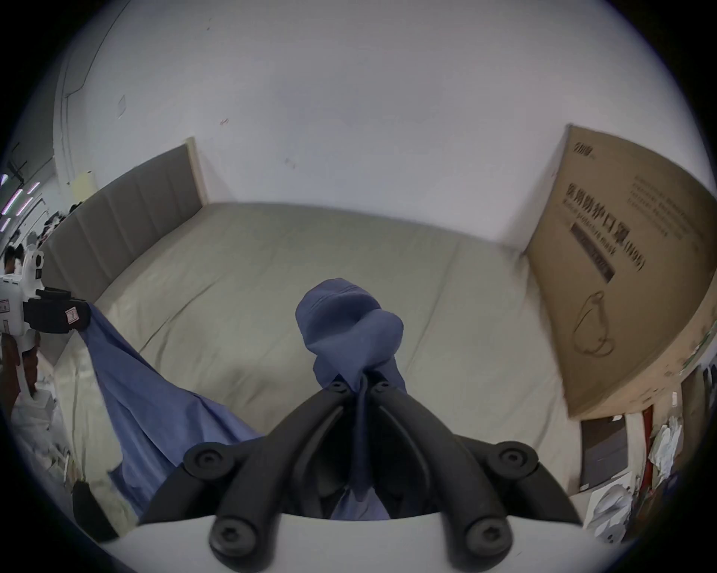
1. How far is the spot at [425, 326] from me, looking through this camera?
around 388 mm
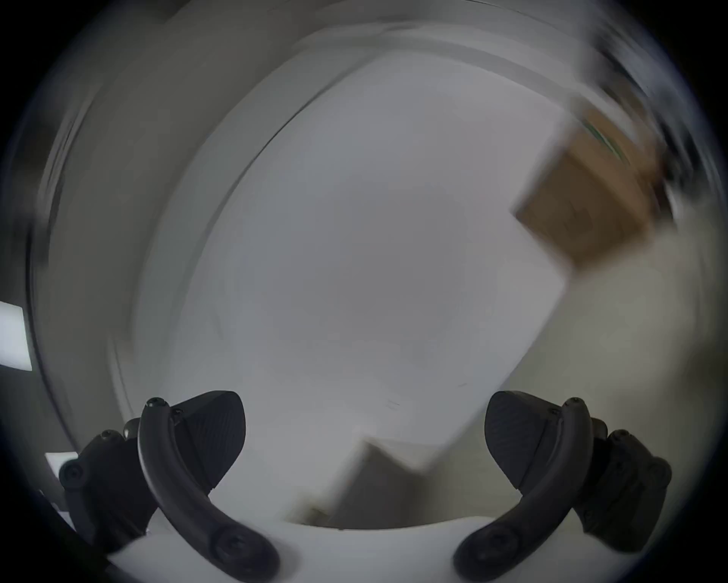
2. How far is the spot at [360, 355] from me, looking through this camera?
around 1192 mm
